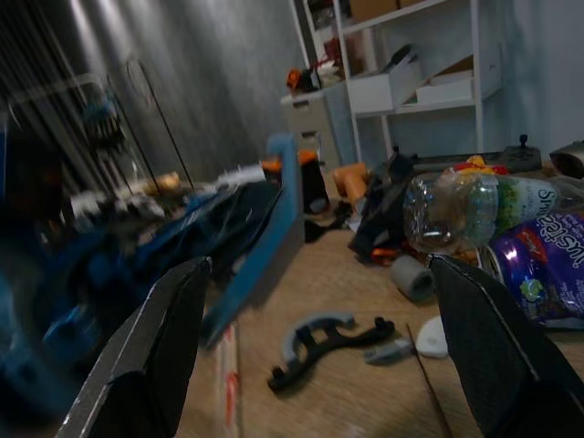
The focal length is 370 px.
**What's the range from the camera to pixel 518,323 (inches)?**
2.9

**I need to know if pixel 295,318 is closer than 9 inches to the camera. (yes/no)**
No

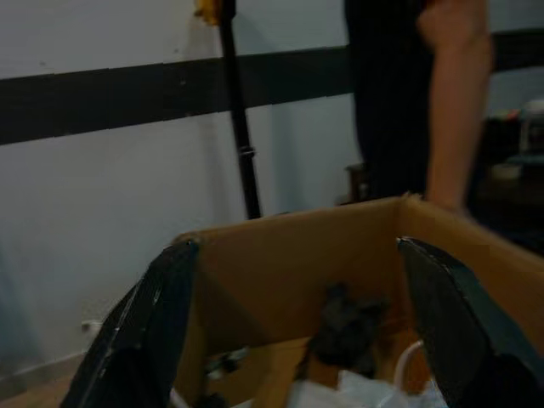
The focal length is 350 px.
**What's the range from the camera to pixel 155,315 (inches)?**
3.0

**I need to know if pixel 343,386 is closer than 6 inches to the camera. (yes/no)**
No

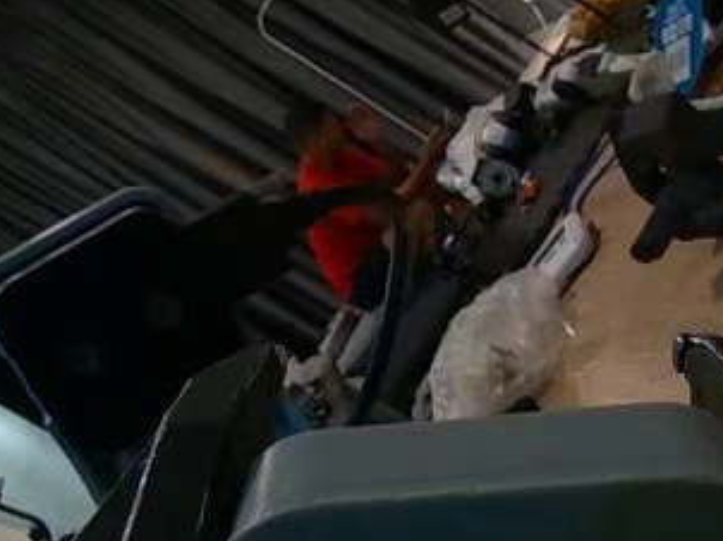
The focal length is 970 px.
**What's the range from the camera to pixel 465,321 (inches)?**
30.0

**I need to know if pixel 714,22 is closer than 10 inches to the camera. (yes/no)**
No

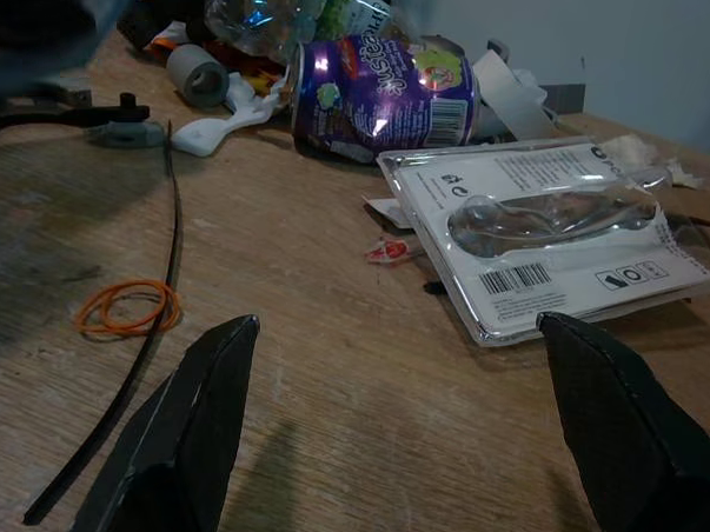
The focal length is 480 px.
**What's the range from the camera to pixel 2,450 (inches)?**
4.6

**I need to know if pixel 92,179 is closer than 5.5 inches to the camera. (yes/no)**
No

